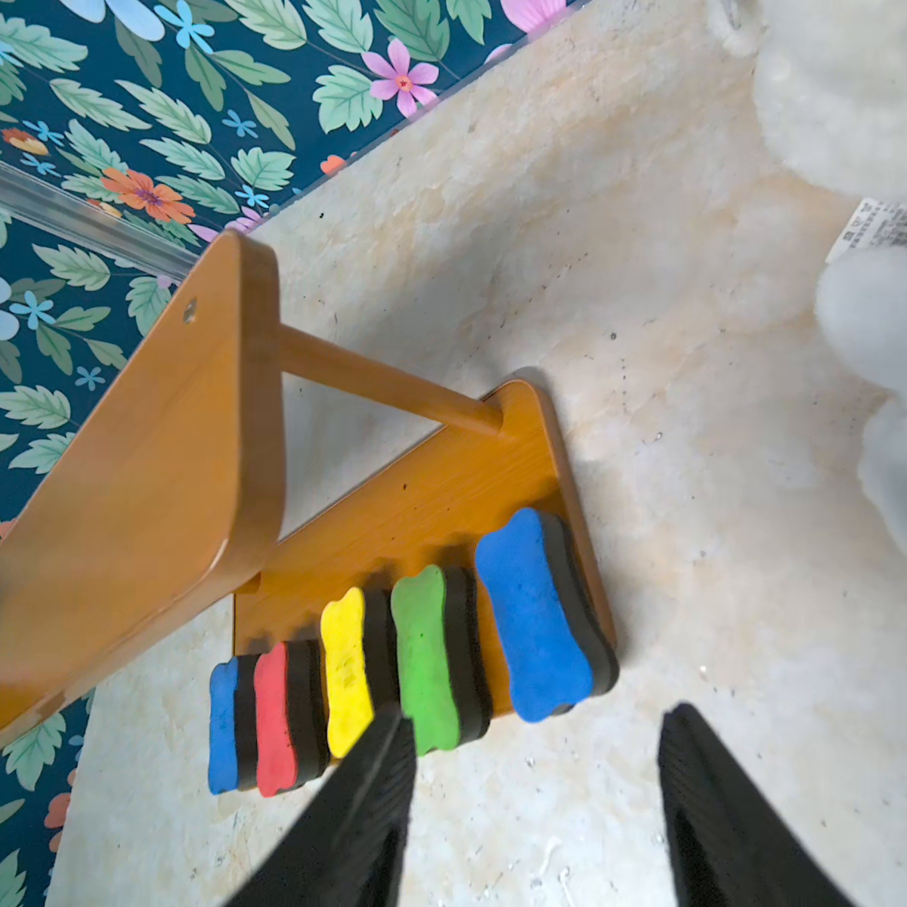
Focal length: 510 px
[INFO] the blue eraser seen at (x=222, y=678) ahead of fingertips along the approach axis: 0.166 m
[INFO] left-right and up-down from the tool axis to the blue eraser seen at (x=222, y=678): 0.194 m left, then 0.187 m down
